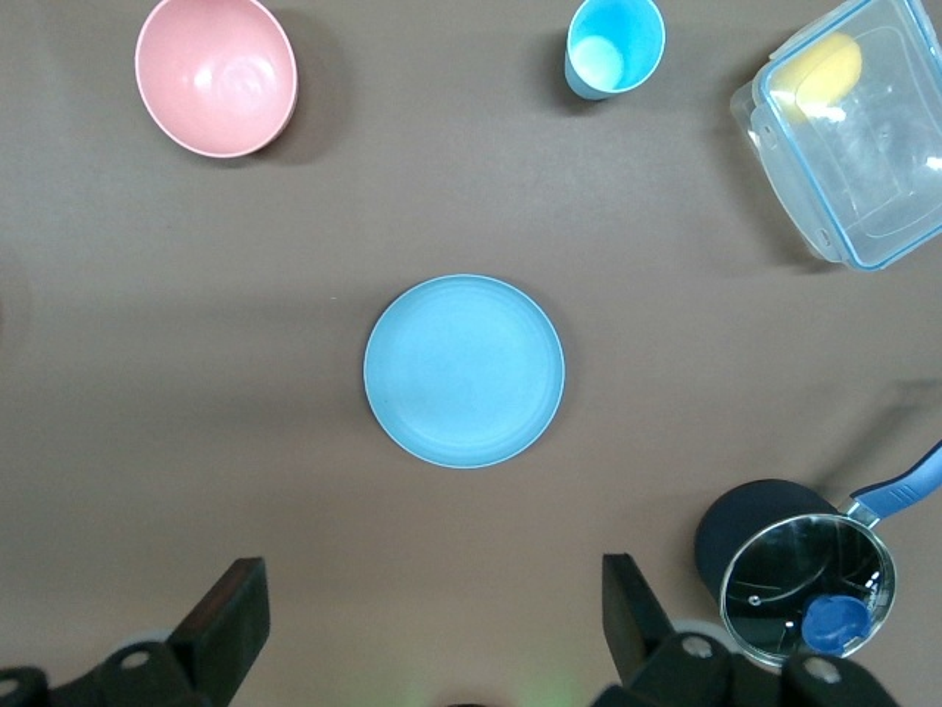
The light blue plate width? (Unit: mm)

203mm

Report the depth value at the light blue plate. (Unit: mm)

585mm

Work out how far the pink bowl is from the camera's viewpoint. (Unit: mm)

514mm

